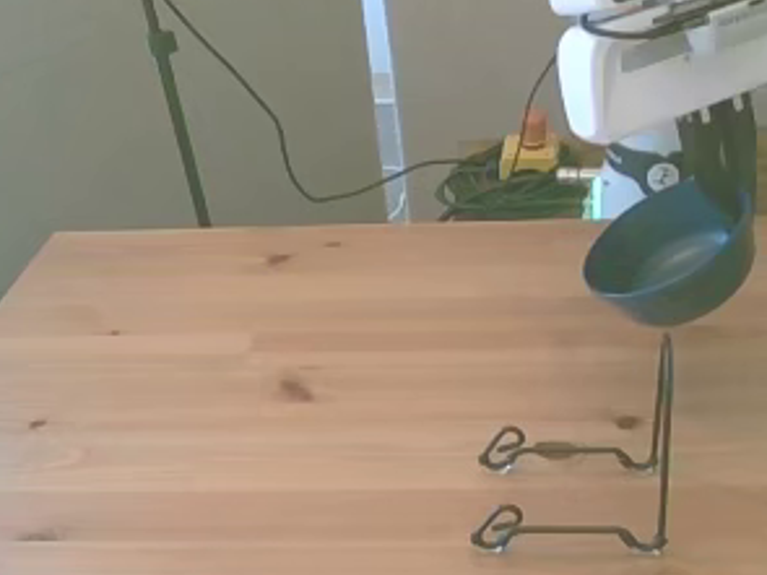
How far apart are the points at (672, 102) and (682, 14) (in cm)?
5.5
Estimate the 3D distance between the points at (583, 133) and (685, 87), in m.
0.07
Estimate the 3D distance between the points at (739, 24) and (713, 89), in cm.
4.6
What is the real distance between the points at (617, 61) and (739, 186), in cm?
13.2
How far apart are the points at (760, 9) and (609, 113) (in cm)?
13.0
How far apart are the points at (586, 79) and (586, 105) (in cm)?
1.7
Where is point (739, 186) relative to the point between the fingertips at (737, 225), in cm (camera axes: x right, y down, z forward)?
-0.3, -2.5, -2.0
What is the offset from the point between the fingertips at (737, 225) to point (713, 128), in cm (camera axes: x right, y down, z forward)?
-2.4, -6.2, -3.8
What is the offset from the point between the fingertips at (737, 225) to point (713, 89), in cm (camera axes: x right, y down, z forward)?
-2.7, -8.5, -5.3
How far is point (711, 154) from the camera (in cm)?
68.9
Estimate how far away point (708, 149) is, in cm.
68.7
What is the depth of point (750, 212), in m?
0.71
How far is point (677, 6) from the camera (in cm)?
64.9
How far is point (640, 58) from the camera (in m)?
0.65
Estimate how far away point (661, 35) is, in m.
0.65
